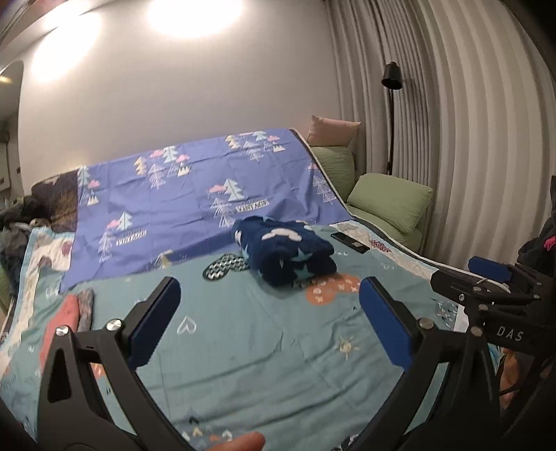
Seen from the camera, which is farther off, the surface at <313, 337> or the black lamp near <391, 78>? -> the black lamp near <391, 78>
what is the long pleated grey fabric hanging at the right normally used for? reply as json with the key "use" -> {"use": "covering a window to block light and give privacy"}
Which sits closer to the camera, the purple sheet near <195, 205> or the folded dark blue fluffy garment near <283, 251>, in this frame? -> the folded dark blue fluffy garment
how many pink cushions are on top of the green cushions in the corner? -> just one
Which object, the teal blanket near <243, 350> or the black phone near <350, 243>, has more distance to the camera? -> the black phone
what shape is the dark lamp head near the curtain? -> it's roughly a cone or bell shape.
